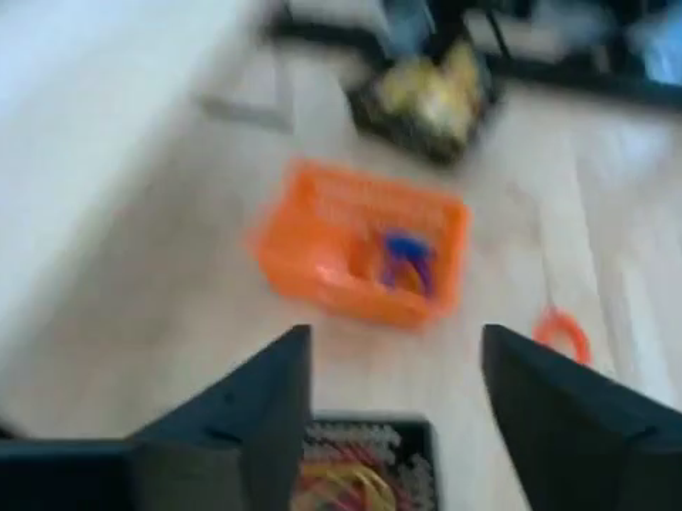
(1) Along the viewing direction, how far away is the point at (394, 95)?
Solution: Looks like 49.4 centimetres.
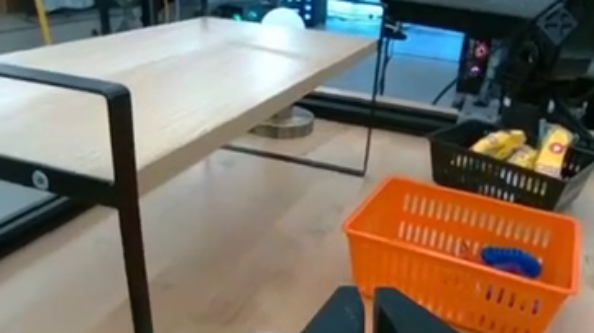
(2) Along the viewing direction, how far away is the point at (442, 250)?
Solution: Looks like 43.9 centimetres.
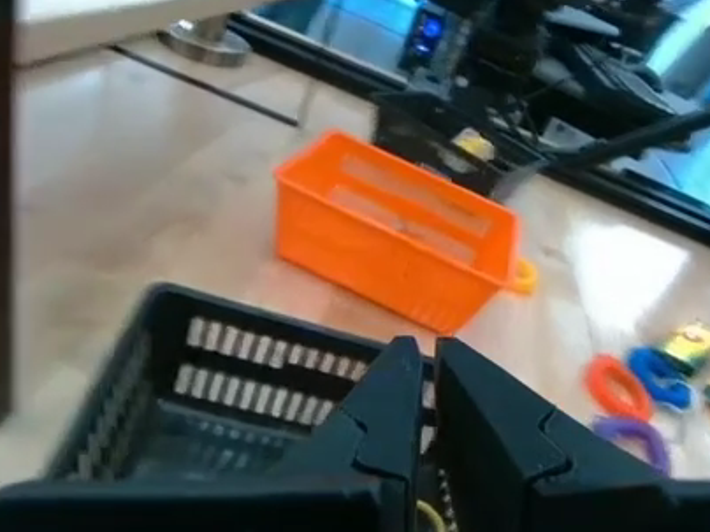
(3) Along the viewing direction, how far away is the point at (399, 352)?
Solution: Looks like 9.8 centimetres.
